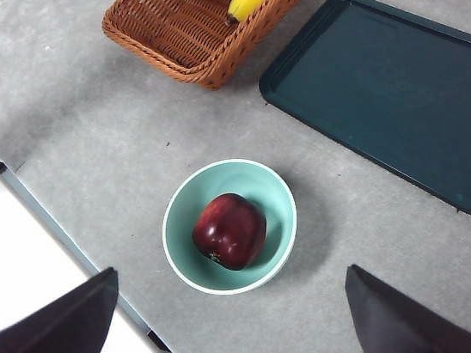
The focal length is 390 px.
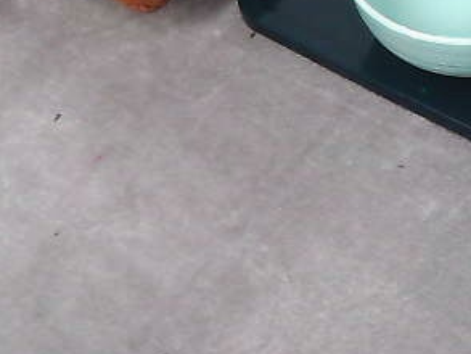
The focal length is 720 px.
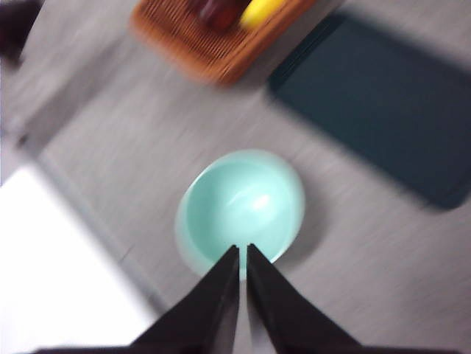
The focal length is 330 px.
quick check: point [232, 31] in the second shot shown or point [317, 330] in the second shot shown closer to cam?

point [317, 330] in the second shot shown

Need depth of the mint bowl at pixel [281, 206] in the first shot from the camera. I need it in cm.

roughly 35.8 centimetres

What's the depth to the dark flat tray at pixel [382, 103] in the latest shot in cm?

roughly 39.1 centimetres

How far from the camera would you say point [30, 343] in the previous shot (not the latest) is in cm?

roughly 35.5 centimetres

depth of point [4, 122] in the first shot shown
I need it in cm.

roughly 55.4 centimetres

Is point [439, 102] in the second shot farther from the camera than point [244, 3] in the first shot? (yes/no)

no

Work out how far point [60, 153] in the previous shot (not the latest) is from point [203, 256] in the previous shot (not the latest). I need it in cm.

roughly 11.4 centimetres

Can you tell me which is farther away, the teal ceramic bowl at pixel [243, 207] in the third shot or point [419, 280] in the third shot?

the teal ceramic bowl at pixel [243, 207] in the third shot

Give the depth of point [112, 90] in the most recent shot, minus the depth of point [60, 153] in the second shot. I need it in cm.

9.2 centimetres

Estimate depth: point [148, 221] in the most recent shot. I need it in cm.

roughly 40.2 centimetres

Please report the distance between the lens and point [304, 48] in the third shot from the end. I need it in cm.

roughly 44.8 centimetres

